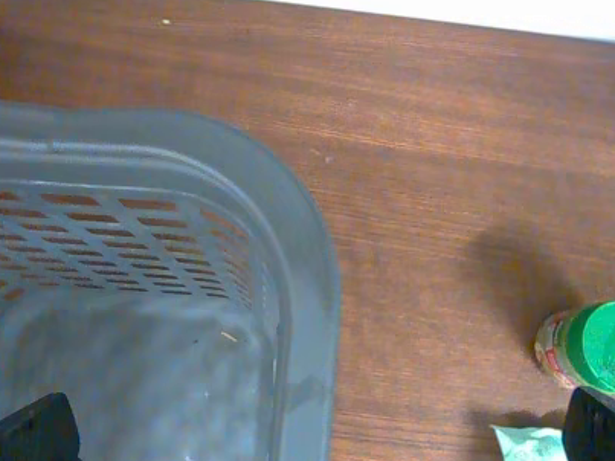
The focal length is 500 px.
Give me the range from the camera to the point at column 515, row 154. The camera is 48 centimetres from the point at column 515, row 154.
Which is the more faraway one, the point at column 324, row 341 or the point at column 45, row 72? The point at column 45, row 72 is the more distant one.
Estimate the real-world distance between the point at column 359, row 361 and the point at column 533, row 286. Estimated: 17 centimetres.
Is the point at column 244, row 12 or the point at column 533, row 286 the nearer one? It looks like the point at column 533, row 286 is nearer.
Let me know the depth of the point at column 359, row 361. The camera is 43 centimetres from the point at column 359, row 361.
How far off is the point at column 437, row 194 from whoever took this picture? 47 centimetres, roughly.
Please give distance of the point at column 324, row 341 from the point at column 515, row 154. Looks like 39 centimetres.
